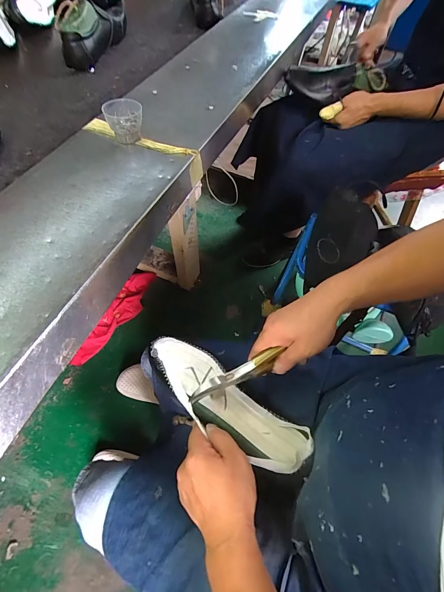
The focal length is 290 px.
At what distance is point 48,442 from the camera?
2.977 feet

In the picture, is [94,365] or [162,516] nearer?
[162,516]

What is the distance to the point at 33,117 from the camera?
2.081ft

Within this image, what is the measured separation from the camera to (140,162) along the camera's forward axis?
49.8cm

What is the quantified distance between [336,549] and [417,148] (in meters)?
0.950

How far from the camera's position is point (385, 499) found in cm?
24.3

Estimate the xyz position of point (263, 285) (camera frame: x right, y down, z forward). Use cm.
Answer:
(17.0, -4.3, 121.7)

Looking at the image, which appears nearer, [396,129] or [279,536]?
[279,536]

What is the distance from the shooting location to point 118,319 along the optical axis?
1094 mm

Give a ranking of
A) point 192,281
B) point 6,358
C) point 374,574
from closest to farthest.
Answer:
point 374,574
point 6,358
point 192,281

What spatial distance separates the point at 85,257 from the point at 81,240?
0.103 feet

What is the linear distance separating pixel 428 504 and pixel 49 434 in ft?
3.346

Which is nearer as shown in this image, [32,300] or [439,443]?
[439,443]

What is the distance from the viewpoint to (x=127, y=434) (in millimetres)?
903

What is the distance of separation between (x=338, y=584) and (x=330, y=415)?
154mm

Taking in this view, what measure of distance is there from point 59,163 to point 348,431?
0.566m

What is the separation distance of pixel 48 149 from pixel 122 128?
190 millimetres

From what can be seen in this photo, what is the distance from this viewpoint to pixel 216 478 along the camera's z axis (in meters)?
0.303

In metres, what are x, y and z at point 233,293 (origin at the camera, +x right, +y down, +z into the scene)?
(0.049, -0.011, 1.226)

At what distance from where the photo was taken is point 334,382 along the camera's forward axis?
43.5 centimetres

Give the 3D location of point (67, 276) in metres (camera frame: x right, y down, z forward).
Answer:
(-0.200, -0.026, 0.380)

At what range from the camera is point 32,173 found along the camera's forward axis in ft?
1.562

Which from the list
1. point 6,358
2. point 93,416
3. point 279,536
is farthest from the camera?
point 93,416
